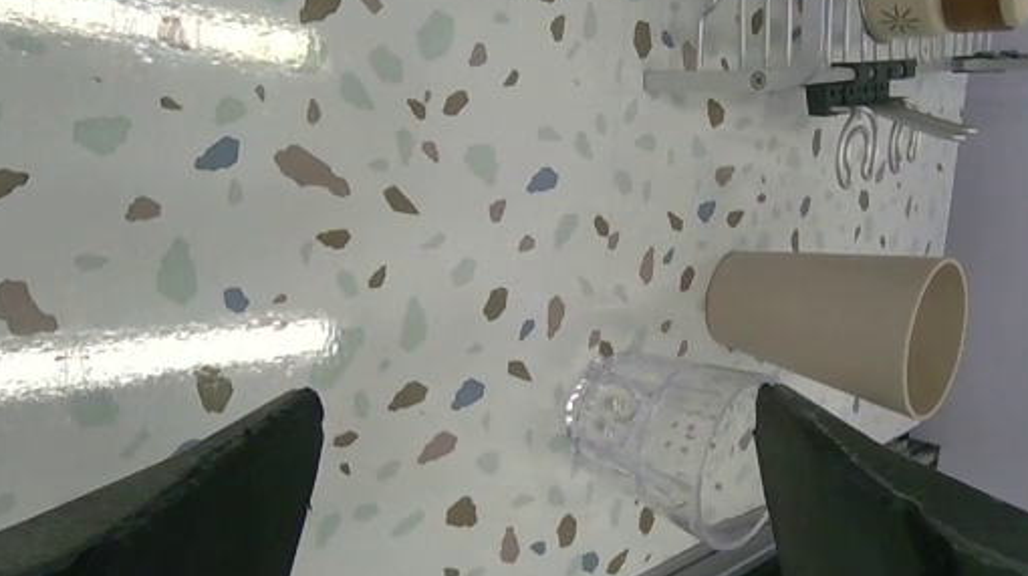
Would a gripper starting at the left edge of the image have more or less risk of hitting the beige cup at 863,325 than one at the right edge?

less

Does dragging the beige cup at 863,325 leftward take it away from the middle of the image?

no

